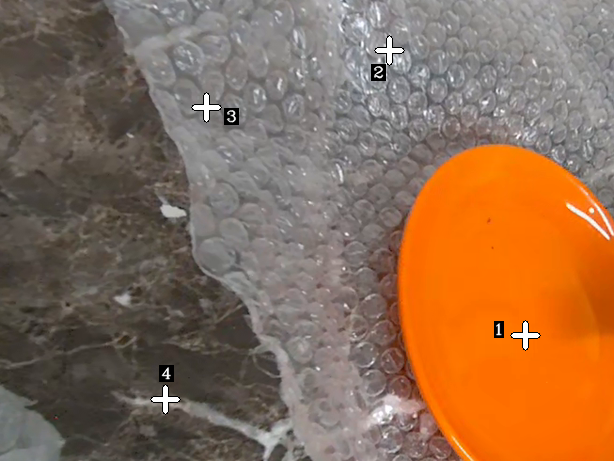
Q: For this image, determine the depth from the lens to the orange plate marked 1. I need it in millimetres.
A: About 264 millimetres
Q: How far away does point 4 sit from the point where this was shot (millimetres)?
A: About 201 millimetres
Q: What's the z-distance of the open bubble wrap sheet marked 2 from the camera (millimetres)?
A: About 292 millimetres
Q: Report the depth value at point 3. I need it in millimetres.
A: About 243 millimetres
